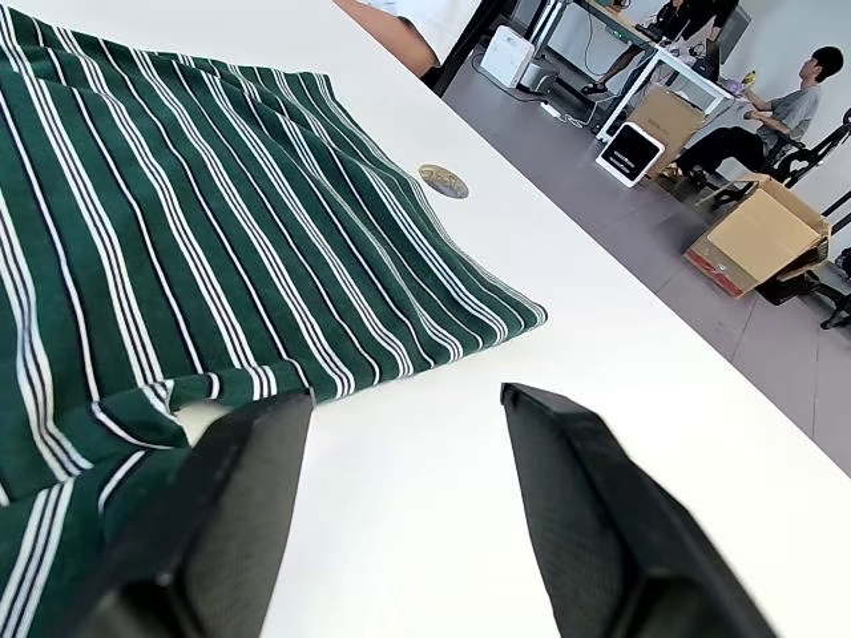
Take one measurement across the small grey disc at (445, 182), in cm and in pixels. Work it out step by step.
Physical size ≈ 5.4 cm
Endpoints: (417, 168), (469, 194)
Size in pixels = √((469 − 417)² + (194 − 168)²) = 58 px
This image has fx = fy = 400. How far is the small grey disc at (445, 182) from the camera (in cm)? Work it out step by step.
Distance = focal length × physical size / size in pixels = 400 × 5.4 / 58 = 37.2 cm
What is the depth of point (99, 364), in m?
0.155
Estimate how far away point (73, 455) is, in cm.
13.5
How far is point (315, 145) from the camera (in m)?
0.317
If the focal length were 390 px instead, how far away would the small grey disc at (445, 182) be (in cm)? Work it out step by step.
Distance = focal length × physical size / size in pixels = 390 × 5.4 / 58 = 36.3 cm
